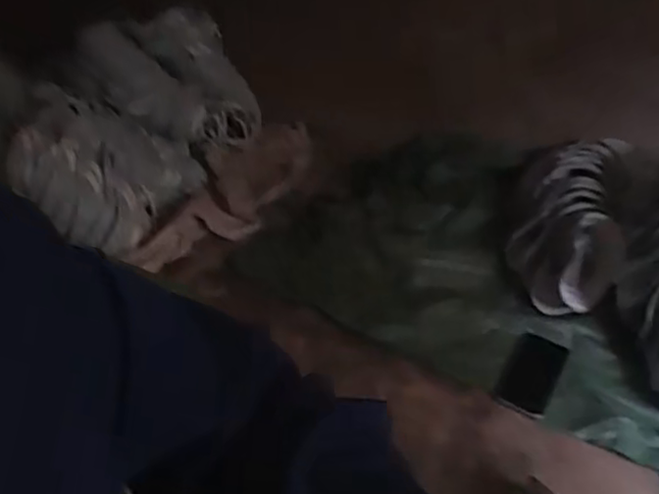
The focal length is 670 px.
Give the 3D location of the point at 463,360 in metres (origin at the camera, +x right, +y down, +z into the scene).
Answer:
(0.226, 0.191, 1.124)

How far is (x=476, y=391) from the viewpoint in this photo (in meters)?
1.087

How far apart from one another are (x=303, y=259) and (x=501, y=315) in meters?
0.389

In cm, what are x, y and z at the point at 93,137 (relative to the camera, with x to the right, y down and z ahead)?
(-46.4, -21.5, 131.1)

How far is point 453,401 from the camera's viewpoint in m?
1.068

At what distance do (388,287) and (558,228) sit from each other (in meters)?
0.329

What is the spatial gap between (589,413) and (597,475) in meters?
0.111

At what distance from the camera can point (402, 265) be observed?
128.9cm

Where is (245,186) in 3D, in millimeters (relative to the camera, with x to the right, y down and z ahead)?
(-182, -131, 1444)

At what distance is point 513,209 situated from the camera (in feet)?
4.377

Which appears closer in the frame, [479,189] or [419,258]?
[419,258]

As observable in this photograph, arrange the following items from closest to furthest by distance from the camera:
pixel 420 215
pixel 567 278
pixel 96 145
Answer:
pixel 567 278
pixel 96 145
pixel 420 215

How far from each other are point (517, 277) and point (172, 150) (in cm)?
77.8

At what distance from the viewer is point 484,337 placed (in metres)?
1.148

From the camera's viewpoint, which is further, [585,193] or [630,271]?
[585,193]

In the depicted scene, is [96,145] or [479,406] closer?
[479,406]

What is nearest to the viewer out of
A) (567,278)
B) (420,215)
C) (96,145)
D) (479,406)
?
(479,406)

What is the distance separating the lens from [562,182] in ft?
4.278

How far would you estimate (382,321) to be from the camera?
3.867 ft

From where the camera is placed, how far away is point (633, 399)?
1070 millimetres

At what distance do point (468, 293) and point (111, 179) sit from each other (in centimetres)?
70.6

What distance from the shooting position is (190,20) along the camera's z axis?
63.36 inches

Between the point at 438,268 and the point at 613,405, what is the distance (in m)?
0.390
